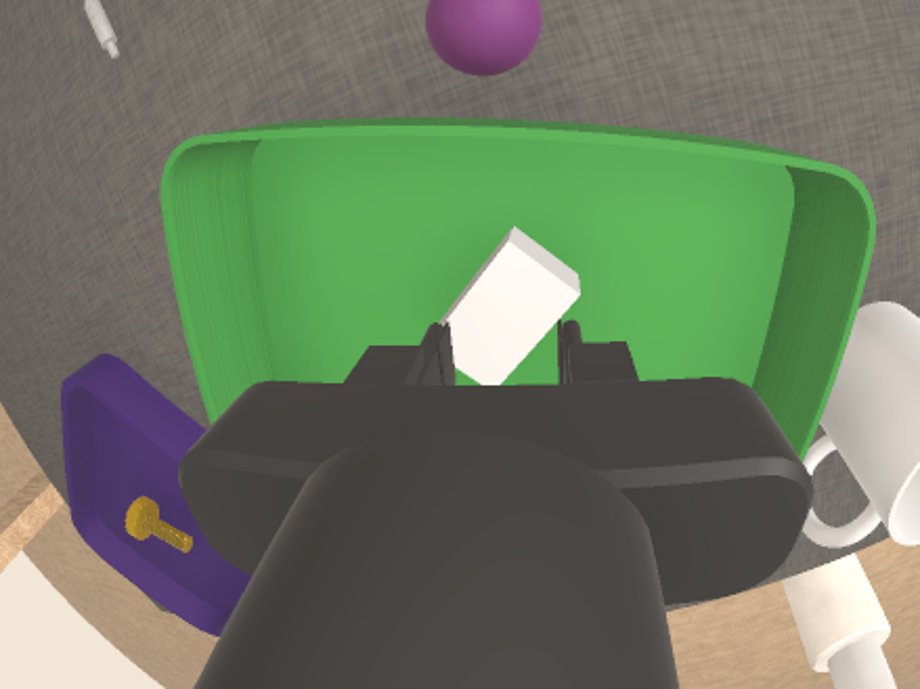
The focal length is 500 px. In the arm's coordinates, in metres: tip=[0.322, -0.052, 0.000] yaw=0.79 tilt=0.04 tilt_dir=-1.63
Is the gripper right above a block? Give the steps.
Block: at (508, 308)
Where the gripper would land: (513, 310)
Offset right in the picture ≈ -0.001 m
Offset up in the picture ≈ 0.000 m
Picture right, in the arm's axes = (cos(yaw), sin(yaw)) = (cos(0.79), sin(0.79)) = (0.704, 0.710)
Picture up, in the arm's axes = (-sin(yaw), cos(yaw)) = (-0.710, 0.704)
Move = offset right × picture right + offset up × picture up = -0.001 × (0.704, 0.710) + 0.000 × (-0.710, 0.704) = (-0.001, -0.001) m
New position = tip + move = (0.322, -0.052) + (-0.001, -0.001) = (0.321, -0.053) m
Distance to move = √((-0.001)² + (-0.001)²) = 0.001 m
Lined up (within 0.02 m)? 0.001 < 0.02, so yes
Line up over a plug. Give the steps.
Plug: at (101, 24)
Where the gripper would land: (513, 310)
Offset right in the picture ≈ -0.221 m
Offset up in the picture ≈ 0.163 m
Picture right, in the arm's axes = (cos(yaw), sin(yaw)) = (cos(0.79), sin(0.79)) = (0.704, 0.710)
Picture up, in the arm's axes = (-sin(yaw), cos(yaw)) = (-0.710, 0.704)
Move = offset right × picture right + offset up × picture up = -0.221 × (0.704, 0.710) + 0.163 × (-0.710, 0.704) = (-0.271, -0.042) m
New position = tip + move = (0.322, -0.052) + (-0.271, -0.042) = (0.051, -0.094) m
Distance to move = √((-0.271)² + (-0.042)²) = 0.274 m
Lined up to begin with (within 0.02 m)? 0.274 ≥ 0.02, so no
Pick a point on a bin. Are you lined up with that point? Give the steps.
Bin: at (434, 210)
Where the gripper would land: (513, 310)
Offset right in the picture ≈ -0.034 m
Offset up in the picture ≈ 0.037 m
Picture right, in the arm's axes = (cos(yaw), sin(yaw)) = (cos(0.79), sin(0.79)) = (0.704, 0.710)
Picture up, in the arm's axes = (-sin(yaw), cos(yaw)) = (-0.710, 0.704)
Move = offset right × picture right + offset up × picture up = -0.034 × (0.704, 0.710) + 0.037 × (-0.710, 0.704) = (-0.050, 0.002) m
New position = tip + move = (0.322, -0.052) + (-0.050, 0.002) = (0.272, -0.050) m
Distance to move = √((-0.050)² + 0.002²) = 0.050 m
Lined up (within 0.02 m)? 0.050 ≥ 0.02, so no
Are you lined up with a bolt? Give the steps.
Bolt: at (149, 522)
Where the gripper would land: (513, 310)
Offset right in the picture ≈ -0.316 m
Offset up in the picture ≈ -0.193 m
Picture right, in the arm's axes = (cos(yaw), sin(yaw)) = (cos(0.79), sin(0.79)) = (0.704, 0.710)
Picture up, in the arm's axes = (-sin(yaw), cos(yaw)) = (-0.710, 0.704)
Move = offset right × picture right + offset up × picture up = -0.316 × (0.704, 0.710) + (-0.193) × (-0.710, 0.704) = (-0.085, -0.360) m
New position = tip + move = (0.322, -0.052) + (-0.085, -0.360) = (0.237, -0.412) m
Distance to move = √((-0.085)² + (-0.360)²) = 0.370 m
Lined up (within 0.02 m)? 0.370 ≥ 0.02, so no
